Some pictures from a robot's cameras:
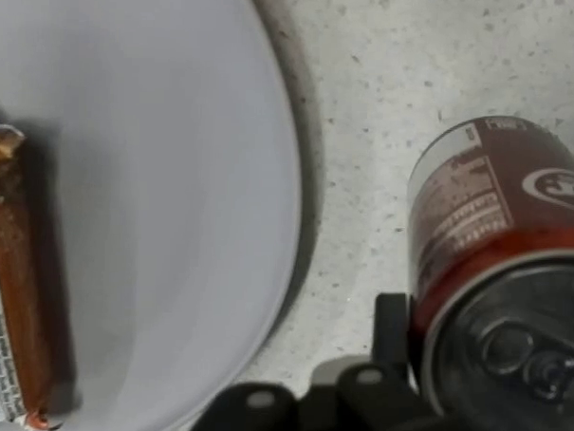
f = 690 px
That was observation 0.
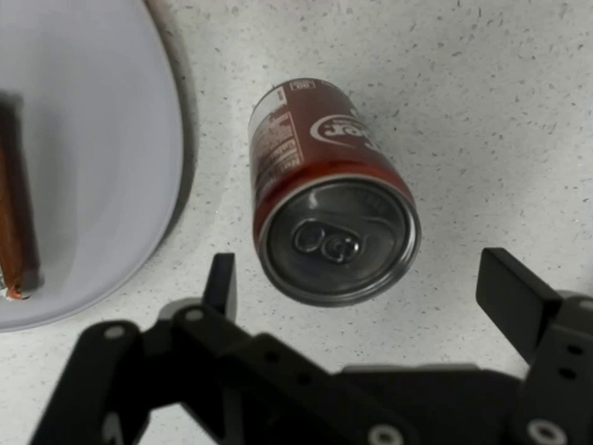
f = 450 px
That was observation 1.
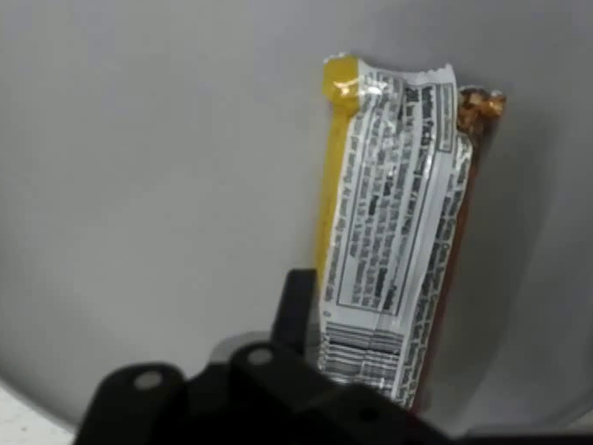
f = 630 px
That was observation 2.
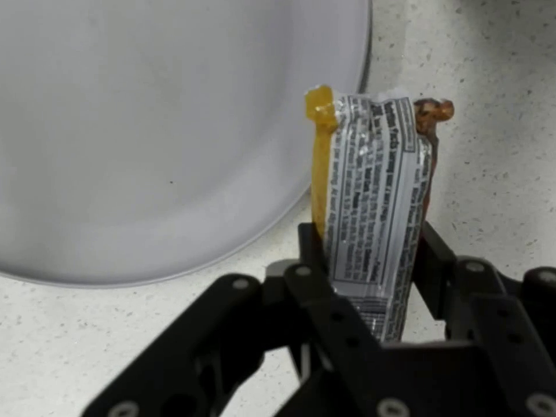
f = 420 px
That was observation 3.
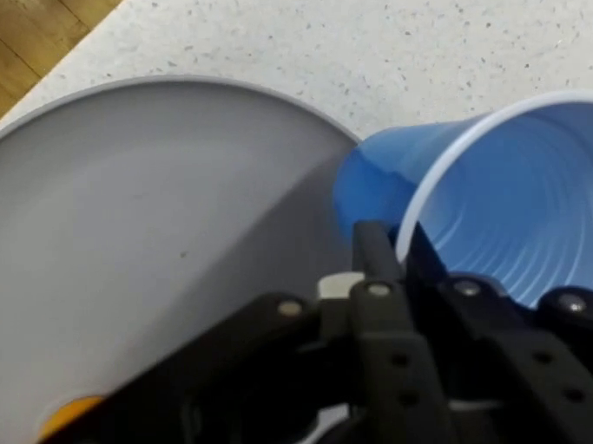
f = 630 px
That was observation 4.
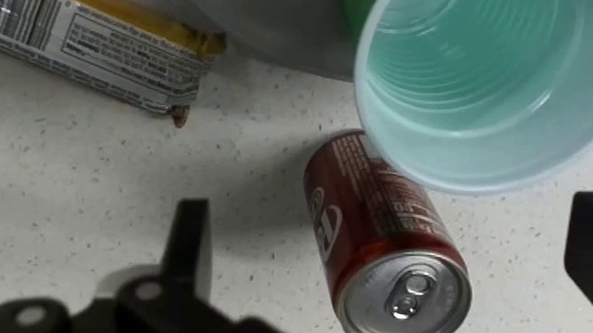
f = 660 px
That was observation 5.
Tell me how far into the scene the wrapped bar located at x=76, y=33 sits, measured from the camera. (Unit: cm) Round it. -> Approx. 28 centimetres.
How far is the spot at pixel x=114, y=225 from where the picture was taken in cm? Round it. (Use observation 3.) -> Approx. 24 centimetres.
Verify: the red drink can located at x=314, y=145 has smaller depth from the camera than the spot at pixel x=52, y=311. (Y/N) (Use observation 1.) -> Y.
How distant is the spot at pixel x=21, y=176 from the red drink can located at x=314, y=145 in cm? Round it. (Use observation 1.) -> Approx. 17 centimetres.
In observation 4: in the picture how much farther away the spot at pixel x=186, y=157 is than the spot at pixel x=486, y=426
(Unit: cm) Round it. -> Approx. 20 centimetres.
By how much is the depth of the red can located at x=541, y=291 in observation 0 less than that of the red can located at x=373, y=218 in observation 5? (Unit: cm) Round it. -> 14 centimetres.
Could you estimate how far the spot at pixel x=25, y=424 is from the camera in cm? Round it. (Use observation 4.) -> Approx. 32 centimetres.
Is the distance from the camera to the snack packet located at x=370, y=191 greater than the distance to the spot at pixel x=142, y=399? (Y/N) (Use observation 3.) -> Y.
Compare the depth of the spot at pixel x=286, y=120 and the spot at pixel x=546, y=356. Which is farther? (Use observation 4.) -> The spot at pixel x=286, y=120.
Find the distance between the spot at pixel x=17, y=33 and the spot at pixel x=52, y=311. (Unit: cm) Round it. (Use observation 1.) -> Approx. 16 centimetres.
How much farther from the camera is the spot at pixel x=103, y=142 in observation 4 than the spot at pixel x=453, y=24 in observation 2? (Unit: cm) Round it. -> 11 centimetres.
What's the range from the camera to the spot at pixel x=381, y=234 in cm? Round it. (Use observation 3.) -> Approx. 14 centimetres.
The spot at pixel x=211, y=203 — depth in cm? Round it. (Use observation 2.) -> Approx. 20 centimetres.
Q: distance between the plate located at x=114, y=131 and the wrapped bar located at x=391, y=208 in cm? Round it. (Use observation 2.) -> Approx. 9 centimetres.
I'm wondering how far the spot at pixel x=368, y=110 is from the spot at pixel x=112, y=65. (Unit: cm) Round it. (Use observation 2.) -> Approx. 8 centimetres.
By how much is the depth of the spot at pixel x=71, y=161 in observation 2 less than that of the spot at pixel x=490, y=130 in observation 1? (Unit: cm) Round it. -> 5 centimetres.
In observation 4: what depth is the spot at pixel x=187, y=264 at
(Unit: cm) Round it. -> Approx. 31 centimetres.
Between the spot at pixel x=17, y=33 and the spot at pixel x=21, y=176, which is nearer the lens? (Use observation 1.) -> The spot at pixel x=17, y=33.
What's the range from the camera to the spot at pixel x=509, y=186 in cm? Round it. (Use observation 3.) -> Approx. 25 centimetres.
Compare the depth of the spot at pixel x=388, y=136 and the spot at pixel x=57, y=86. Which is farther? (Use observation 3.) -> The spot at pixel x=57, y=86.
